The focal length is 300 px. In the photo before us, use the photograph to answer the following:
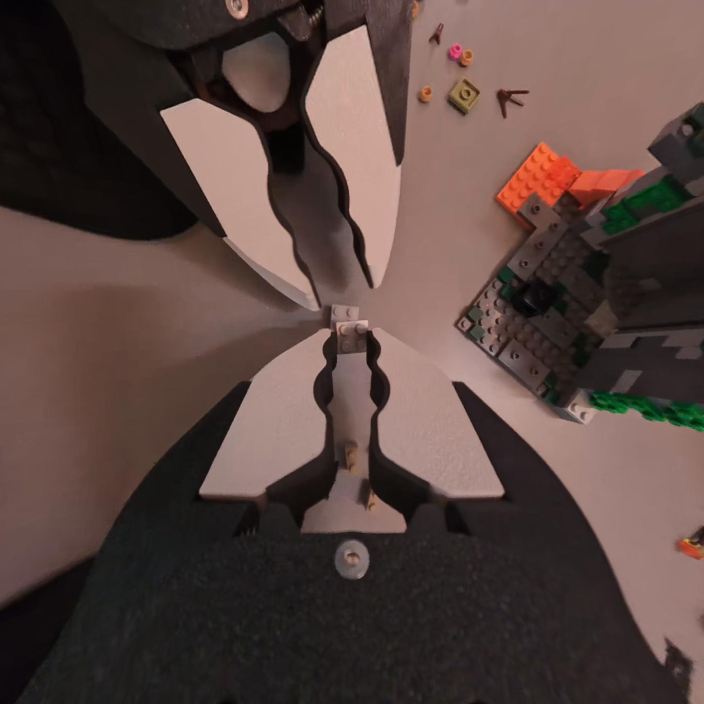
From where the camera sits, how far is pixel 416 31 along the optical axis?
18.7 centimetres

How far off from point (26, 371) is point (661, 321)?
1.167ft

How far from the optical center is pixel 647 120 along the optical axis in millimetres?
201

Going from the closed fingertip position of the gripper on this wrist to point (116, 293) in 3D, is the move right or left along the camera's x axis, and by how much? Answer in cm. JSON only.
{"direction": "left", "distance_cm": 13.6}

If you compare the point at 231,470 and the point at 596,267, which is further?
the point at 596,267

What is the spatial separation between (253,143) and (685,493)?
32.9 centimetres

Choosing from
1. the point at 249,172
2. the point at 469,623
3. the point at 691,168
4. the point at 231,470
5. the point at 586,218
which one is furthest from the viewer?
the point at 586,218

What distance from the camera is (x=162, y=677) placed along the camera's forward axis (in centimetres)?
3.8

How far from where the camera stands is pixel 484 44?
0.191m

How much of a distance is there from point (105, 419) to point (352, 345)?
15.0cm

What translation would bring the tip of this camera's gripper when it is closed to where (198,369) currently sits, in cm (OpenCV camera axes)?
(-9.1, 1.9, 3.1)

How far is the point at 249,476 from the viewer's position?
0.067m

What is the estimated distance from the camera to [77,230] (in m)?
0.169

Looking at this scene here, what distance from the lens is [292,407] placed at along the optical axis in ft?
0.279

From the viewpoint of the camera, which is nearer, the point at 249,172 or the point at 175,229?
the point at 249,172

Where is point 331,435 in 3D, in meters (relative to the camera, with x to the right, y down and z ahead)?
(-0.005, 0.022, 0.078)

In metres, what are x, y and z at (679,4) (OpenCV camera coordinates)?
(0.226, -0.239, 0.203)

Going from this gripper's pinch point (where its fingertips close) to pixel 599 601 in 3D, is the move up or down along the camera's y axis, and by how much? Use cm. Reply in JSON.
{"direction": "down", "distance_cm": 4.9}

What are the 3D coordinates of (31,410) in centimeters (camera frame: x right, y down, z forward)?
(-18.1, 3.3, 16.7)

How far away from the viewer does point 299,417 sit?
0.081m

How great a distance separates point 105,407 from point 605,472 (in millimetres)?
317

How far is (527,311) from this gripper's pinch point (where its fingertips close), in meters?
0.116

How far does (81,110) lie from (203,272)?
3.72 inches

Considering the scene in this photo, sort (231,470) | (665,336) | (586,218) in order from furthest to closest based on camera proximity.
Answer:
(586,218) > (665,336) > (231,470)

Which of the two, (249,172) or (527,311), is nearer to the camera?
(249,172)

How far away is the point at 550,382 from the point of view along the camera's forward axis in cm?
18.9

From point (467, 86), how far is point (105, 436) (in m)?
0.305
